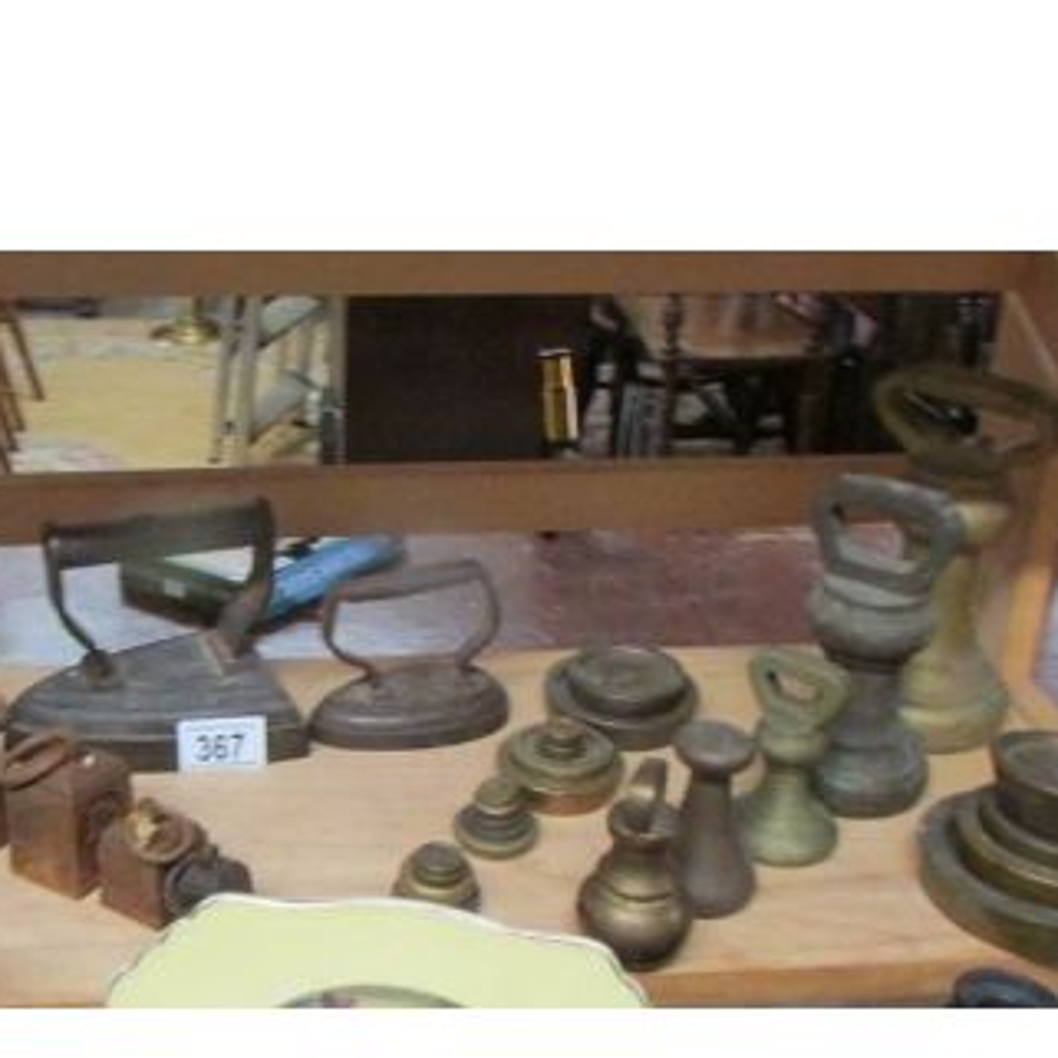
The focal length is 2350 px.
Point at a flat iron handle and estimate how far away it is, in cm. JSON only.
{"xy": [159, 545], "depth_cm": 121.4}
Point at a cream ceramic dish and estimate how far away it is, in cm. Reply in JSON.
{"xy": [367, 957], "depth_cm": 96.5}
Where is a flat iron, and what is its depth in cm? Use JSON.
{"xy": [163, 667], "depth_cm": 122.3}
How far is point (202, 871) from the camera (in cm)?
109.0
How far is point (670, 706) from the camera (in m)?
1.231
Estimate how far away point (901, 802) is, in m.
1.181
